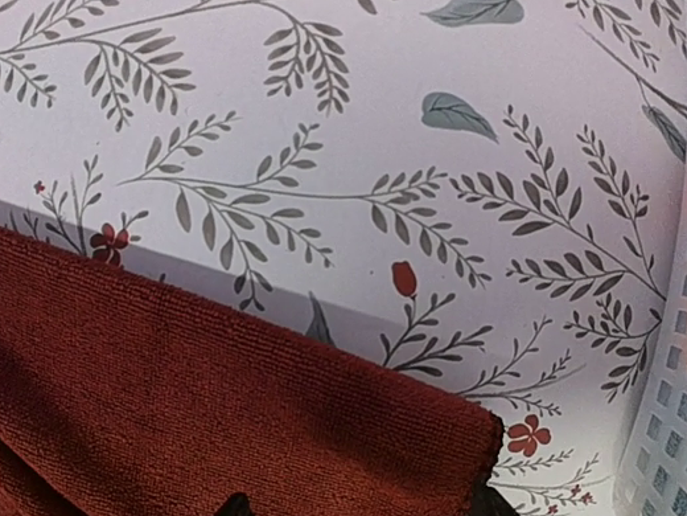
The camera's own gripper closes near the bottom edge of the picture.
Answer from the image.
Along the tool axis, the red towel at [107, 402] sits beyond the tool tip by 27 mm.
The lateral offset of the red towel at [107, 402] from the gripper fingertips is 74 mm left.
